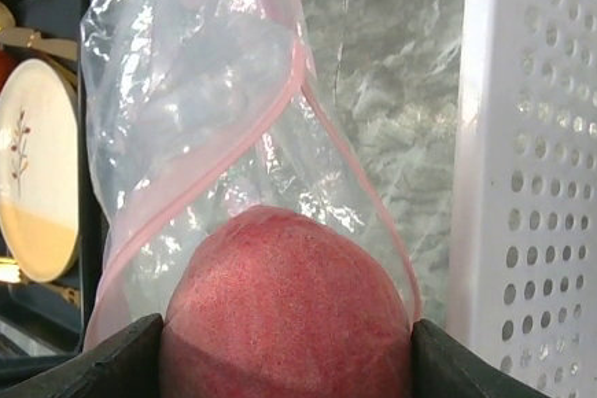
| claw tip to the red fruit at column 286, row 383 distance | 1.3 inches. |
